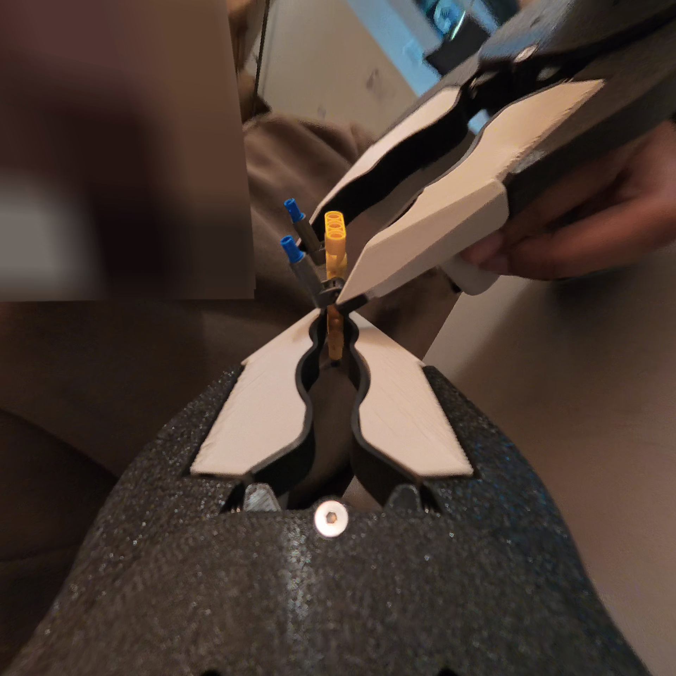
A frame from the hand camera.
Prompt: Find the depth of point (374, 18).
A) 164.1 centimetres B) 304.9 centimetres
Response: B

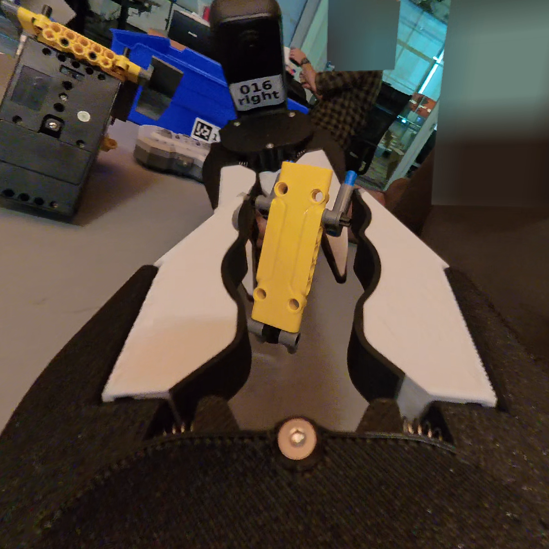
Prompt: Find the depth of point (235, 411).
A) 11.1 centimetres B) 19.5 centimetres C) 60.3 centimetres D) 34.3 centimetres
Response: B

